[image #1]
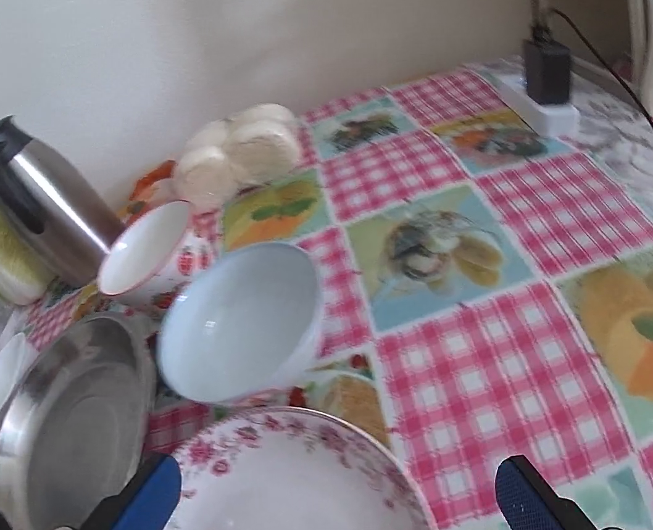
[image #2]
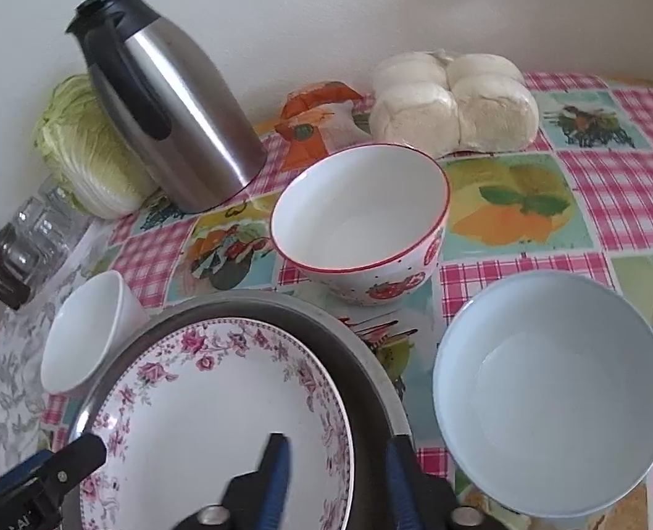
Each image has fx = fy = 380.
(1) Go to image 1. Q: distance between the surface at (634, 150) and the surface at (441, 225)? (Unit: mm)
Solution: It's about 240 mm.
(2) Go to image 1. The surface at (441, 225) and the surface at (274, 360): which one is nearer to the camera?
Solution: The surface at (274, 360) is the nearer one.
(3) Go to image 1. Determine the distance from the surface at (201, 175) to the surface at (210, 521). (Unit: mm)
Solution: roughly 334 mm
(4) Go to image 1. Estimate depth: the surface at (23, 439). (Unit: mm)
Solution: Roughly 239 mm from the viewpoint.
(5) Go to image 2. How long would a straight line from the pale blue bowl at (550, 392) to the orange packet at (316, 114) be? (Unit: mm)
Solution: ~320 mm
